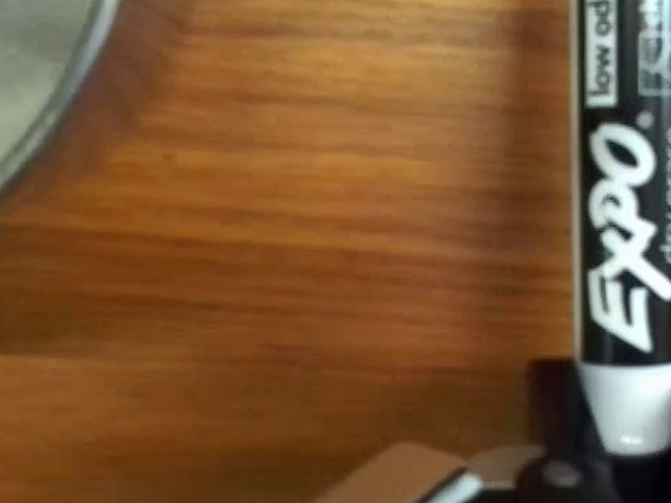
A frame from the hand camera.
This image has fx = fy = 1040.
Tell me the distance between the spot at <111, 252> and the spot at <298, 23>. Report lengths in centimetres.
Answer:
5.2cm
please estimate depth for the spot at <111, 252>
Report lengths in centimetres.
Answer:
19.2cm
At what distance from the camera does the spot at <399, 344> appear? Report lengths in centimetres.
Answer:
19.2cm
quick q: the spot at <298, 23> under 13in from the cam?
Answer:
yes
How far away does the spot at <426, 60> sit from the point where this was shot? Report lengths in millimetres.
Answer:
185mm
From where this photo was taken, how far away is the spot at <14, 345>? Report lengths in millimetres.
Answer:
195mm
